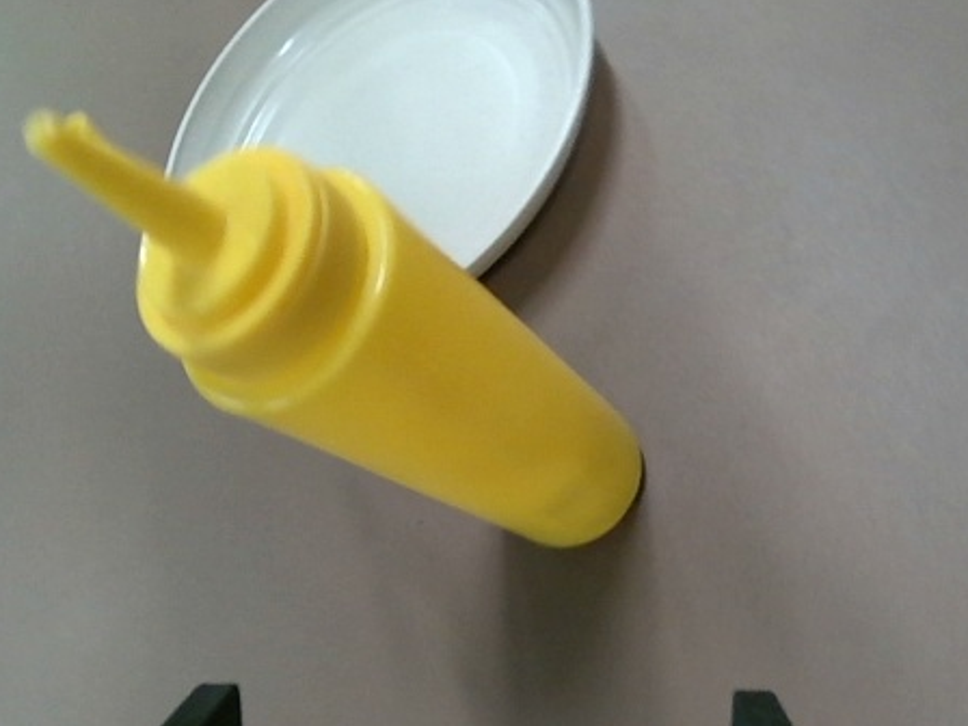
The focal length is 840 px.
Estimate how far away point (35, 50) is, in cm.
51.2
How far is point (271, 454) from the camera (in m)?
0.32
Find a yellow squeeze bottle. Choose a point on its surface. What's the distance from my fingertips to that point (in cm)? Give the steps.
Where the fingertips would meet: at (494, 710), depth ≈ 16.4 cm
Yellow squeeze bottle: at (312, 314), depth ≈ 13.3 cm
Forward = object depth - fingertip depth = 13.3 - 16.4 = -3.1 cm
Right of the fingertips ≈ -2.7 cm
Down from the fingertips ≈ -7.4 cm
Distance = sqrt(forward^2 + right^2 + down^2) = sqrt((-3.1)^2 + (-2.7)^2 + (-7.4)^2) = 8.5 cm
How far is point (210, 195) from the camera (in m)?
0.14
